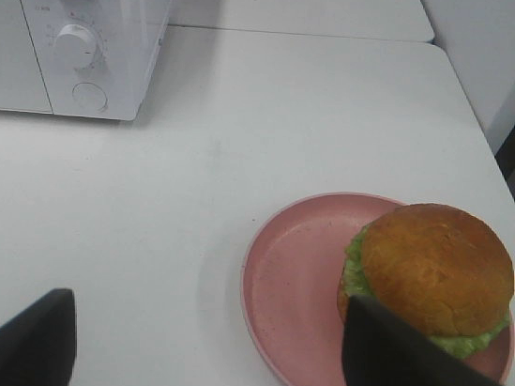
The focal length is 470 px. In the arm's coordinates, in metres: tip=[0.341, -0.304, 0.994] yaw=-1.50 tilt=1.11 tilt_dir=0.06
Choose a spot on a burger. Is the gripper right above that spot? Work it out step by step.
Burger: at (435, 267)
Where the gripper would land: below the picture
Error right in the picture ~ 0.147 m
Error up in the picture ~ 0.114 m
Picture right, in the arm's axes = (cos(yaw), sin(yaw)) = (cos(-1.50), sin(-1.50)) = (0.071, -0.997)
Picture up, in the arm's axes = (-sin(yaw), cos(yaw)) = (0.997, 0.071)
Move = error right * picture right + error up * picture up = 0.147 * (0.071, -0.997) + 0.114 * (0.997, 0.071) = (0.124, -0.138) m
New position = tip + move = (0.341, -0.304) + (0.124, -0.138) = (0.465, -0.442) m
Length of the move = sqrt(0.124**2 + (-0.138)**2) = 0.186 m
Lined up (within 0.02 m)? 0.186 >= 0.02, so no
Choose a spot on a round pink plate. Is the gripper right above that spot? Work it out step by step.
Round pink plate: at (290, 295)
Where the gripper would land: below the picture
Error right in the picture ~ 0.075 m
Error up in the picture ~ 0.150 m
Picture right, in the arm's axes = (cos(yaw), sin(yaw)) = (cos(-1.50), sin(-1.50)) = (0.071, -0.997)
Picture up, in the arm's axes = (-sin(yaw), cos(yaw)) = (0.997, 0.071)
Move = error right * picture right + error up * picture up = 0.075 * (0.071, -0.997) + 0.150 * (0.997, 0.071) = (0.155, -0.064) m
New position = tip + move = (0.341, -0.304) + (0.155, -0.064) = (0.496, -0.368) m
Length of the move = sqrt(0.155**2 + (-0.064)**2) = 0.168 m
Lined up (within 0.02 m)? 0.168 >= 0.02, so no
